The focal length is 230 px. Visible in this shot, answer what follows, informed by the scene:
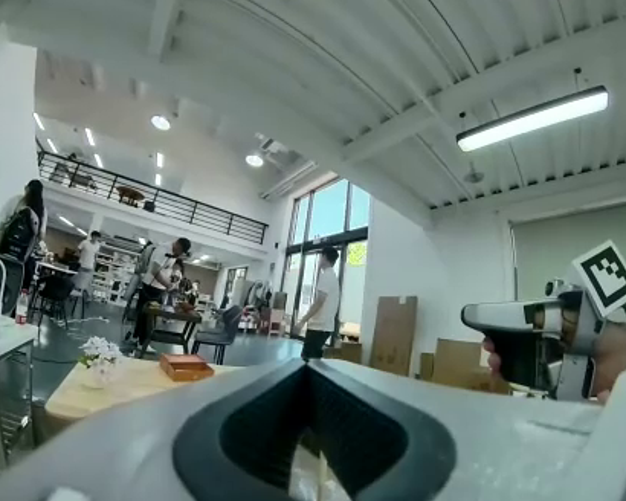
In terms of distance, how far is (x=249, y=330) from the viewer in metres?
5.887

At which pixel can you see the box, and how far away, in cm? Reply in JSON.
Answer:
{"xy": [183, 367], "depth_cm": 109.9}

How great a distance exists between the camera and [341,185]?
5943 mm

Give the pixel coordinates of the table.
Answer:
[101, 394]

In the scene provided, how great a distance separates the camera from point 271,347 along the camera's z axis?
4.517m

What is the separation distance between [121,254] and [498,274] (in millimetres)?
8243

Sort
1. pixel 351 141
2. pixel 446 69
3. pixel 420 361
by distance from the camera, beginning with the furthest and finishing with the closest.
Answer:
pixel 420 361 → pixel 351 141 → pixel 446 69

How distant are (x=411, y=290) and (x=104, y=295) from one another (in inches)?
289.73

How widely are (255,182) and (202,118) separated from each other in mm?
2756

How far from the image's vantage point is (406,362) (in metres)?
2.867

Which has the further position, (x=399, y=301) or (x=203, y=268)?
(x=203, y=268)

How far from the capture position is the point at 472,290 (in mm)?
2751

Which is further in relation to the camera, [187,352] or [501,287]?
[501,287]

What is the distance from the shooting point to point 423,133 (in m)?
1.914

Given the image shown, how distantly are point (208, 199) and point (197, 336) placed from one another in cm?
566.7

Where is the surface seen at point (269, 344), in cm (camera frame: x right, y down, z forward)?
(-92.7, 203.6, 474.5)

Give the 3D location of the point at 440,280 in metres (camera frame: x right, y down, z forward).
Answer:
(1.854, 0.435, 3.138)

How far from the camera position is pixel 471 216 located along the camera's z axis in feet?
9.723

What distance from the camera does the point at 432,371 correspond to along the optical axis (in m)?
2.777
